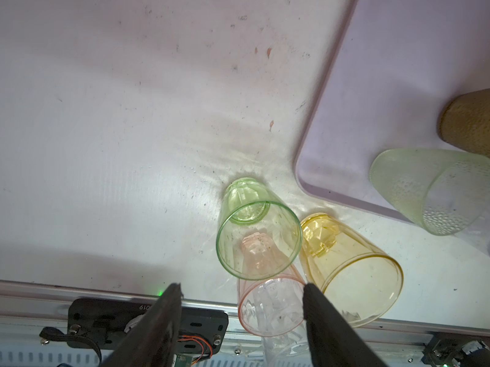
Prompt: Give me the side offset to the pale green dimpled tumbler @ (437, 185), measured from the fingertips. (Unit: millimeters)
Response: 164 millimeters right

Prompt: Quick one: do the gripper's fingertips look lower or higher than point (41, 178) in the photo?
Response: lower

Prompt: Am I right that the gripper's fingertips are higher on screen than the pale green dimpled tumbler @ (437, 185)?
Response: no

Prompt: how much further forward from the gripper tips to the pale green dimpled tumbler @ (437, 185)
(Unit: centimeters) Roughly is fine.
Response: approximately 9 centimeters

